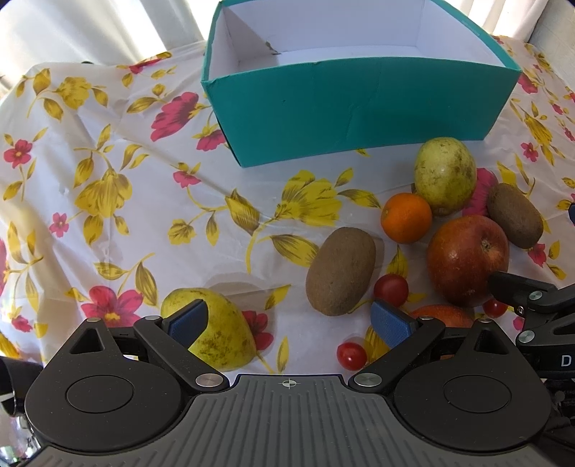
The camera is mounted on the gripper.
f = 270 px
<question>How far does the surface at (109,106) lie from the point of view of this shot? Use cm.</question>
<answer>about 27.6 cm</answer>
<question>What's the camera depth reading for the surface at (370,175)? Use cm.</question>
<answer>about 23.6 cm</answer>
<question>What's the distance to the floral tablecloth at (108,187) from the camera position? Use cm.</question>
<answer>about 25.8 cm</answer>
<question>distance camera the surface at (457,359)
Use cm.</question>
<answer>about 6.2 cm</answer>
<question>Let me know the depth of the teal box at (359,115). Use cm.</question>
<answer>about 20.1 cm</answer>
<question>What's the distance from my viewpoint to the surface at (352,41)? Use cm.</question>
<answer>about 30.6 cm</answer>
